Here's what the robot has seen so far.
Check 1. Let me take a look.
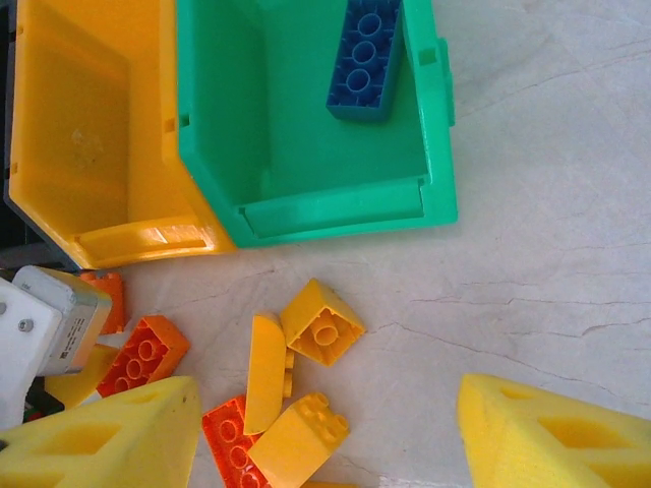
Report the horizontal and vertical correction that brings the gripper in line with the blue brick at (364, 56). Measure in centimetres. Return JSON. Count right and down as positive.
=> {"right_cm": 2.2, "down_cm": -6.9}
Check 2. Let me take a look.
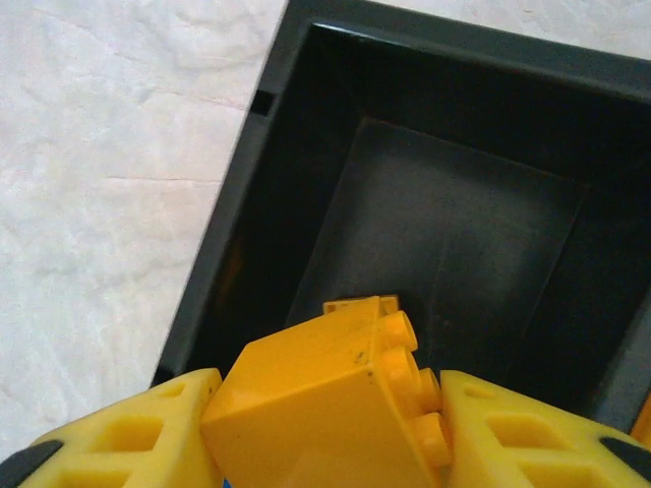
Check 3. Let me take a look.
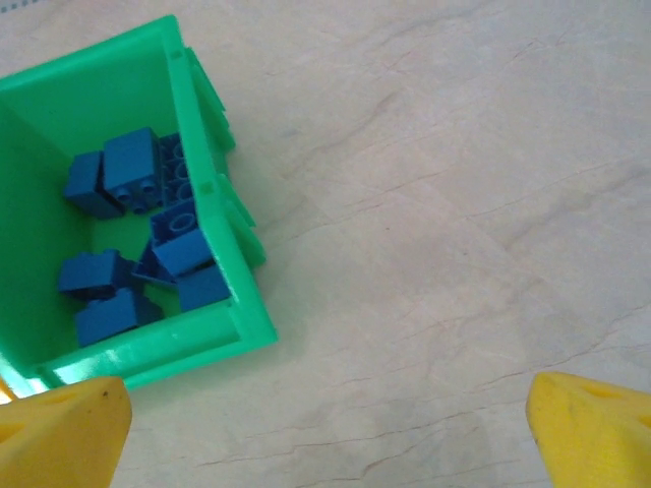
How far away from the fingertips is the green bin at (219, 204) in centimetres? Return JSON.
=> {"estimate_cm": 9.8}
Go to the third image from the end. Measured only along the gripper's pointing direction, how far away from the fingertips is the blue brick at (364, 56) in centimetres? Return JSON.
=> {"estimate_cm": 18.1}
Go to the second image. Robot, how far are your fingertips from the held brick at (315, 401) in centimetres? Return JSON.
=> {"estimate_cm": 3.1}
